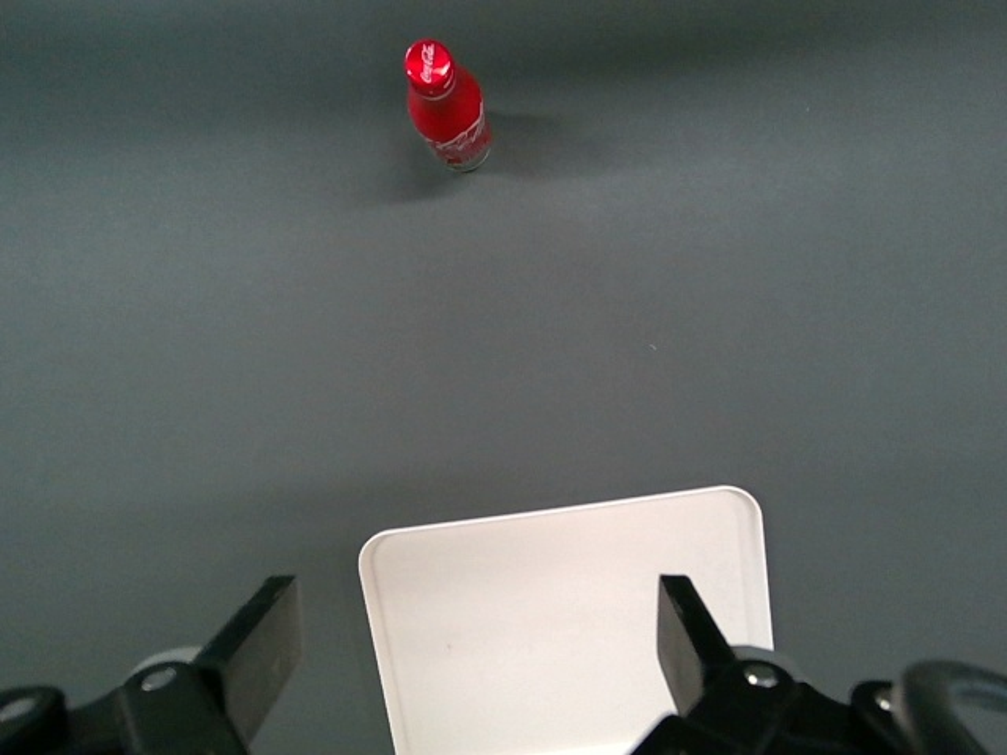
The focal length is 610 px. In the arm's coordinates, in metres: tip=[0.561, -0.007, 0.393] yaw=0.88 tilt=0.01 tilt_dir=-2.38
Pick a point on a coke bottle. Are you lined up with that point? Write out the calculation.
Coke bottle: at (447, 110)
Going straight down, the gripper lands at: (507, 381)
Gap right in the image ~ -0.031 m
Gap up in the image ~ 0.196 m
Image right, in the arm's axes = (cos(yaw), sin(yaw)) = (cos(0.88), sin(0.88)) = (0.637, 0.771)
Image up, in the arm's axes = (-sin(yaw), cos(yaw)) = (-0.771, 0.637)
Move = gap right * image right + gap up * image up = -0.031 * (0.637, 0.771) + 0.196 * (-0.771, 0.637) = (-0.171, 0.101) m
New position = tip + move = (0.561, -0.007) + (-0.171, 0.101) = (0.390, 0.094) m
Distance to move = sqrt((-0.171)**2 + 0.101**2) = 0.199 m
Lined up (within 0.02 m)? 0.199 >= 0.02, so no
